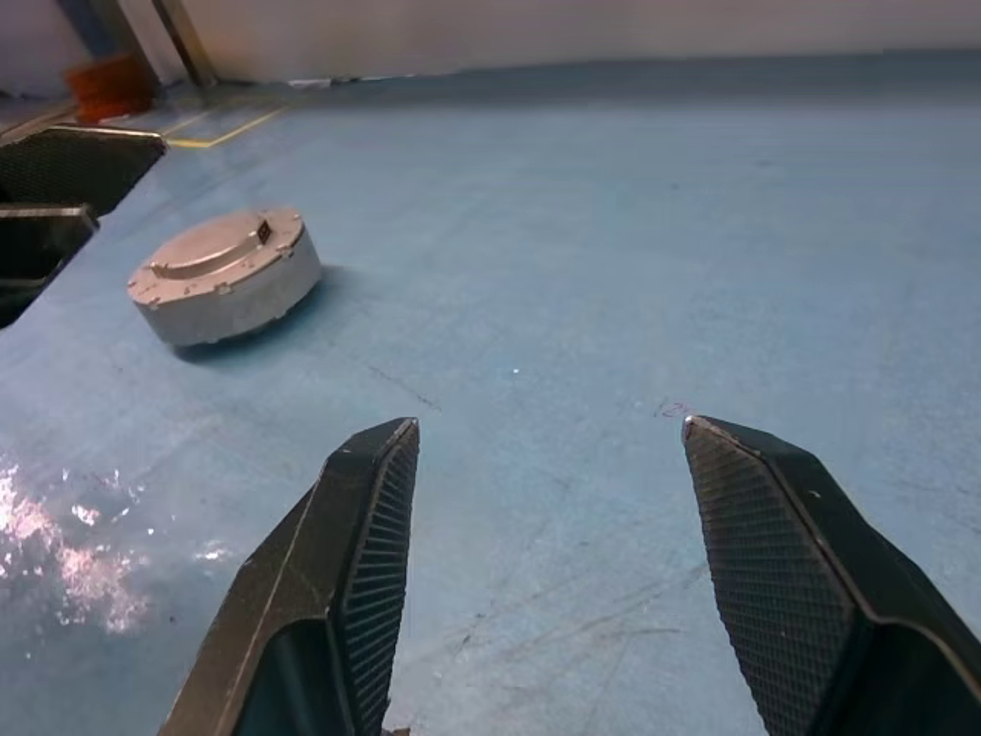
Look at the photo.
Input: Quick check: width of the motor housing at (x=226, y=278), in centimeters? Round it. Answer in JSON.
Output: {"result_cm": 9}
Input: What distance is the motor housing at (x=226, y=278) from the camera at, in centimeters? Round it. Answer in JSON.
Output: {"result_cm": 30}
